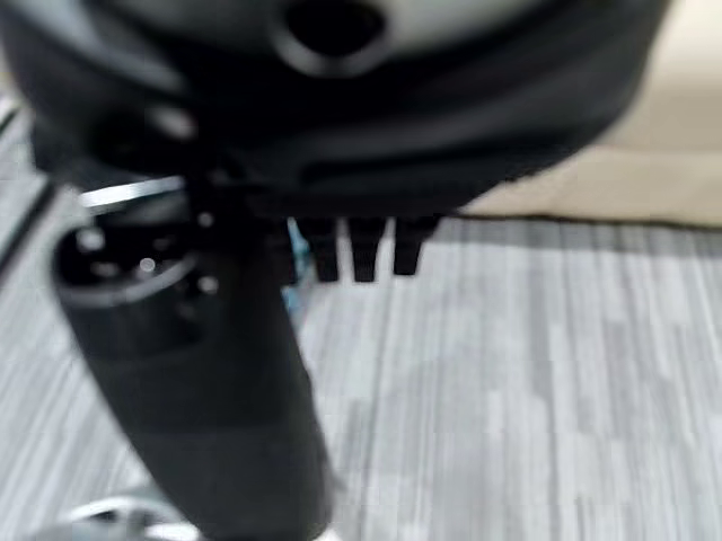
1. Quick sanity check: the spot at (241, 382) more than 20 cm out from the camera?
no
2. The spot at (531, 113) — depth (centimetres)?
5.0 cm
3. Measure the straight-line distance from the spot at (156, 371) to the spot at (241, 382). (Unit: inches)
0.7 in
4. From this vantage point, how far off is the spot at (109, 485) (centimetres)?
62.3 cm
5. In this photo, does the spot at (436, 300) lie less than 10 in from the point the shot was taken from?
no
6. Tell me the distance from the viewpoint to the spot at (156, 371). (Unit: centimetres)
7.2 cm
